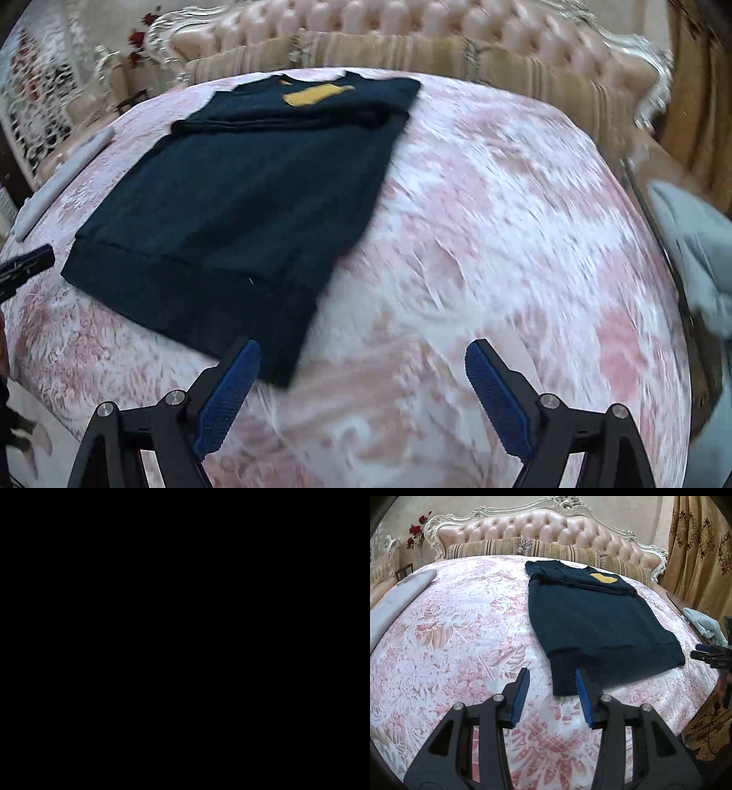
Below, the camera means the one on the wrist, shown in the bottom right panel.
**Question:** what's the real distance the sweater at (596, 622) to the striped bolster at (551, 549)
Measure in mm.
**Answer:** I get 746mm.

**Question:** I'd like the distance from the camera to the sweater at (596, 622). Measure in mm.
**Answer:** About 228mm.

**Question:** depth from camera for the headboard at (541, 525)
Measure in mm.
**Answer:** Maybe 755mm.

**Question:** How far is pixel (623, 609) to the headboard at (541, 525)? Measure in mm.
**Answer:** 907mm

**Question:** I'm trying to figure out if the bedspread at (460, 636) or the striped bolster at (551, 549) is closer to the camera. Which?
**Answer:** The bedspread sits closer.

